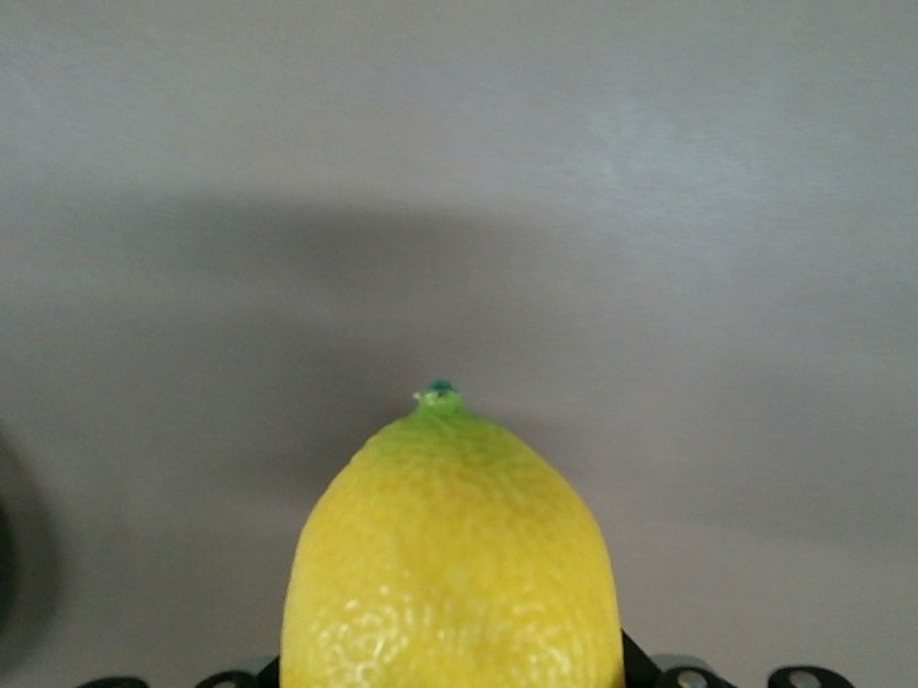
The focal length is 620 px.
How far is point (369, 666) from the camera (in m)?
0.09
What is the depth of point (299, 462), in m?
0.29
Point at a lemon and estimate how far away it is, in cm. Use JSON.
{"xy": [454, 636], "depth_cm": 9.1}
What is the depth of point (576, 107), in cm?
24.8
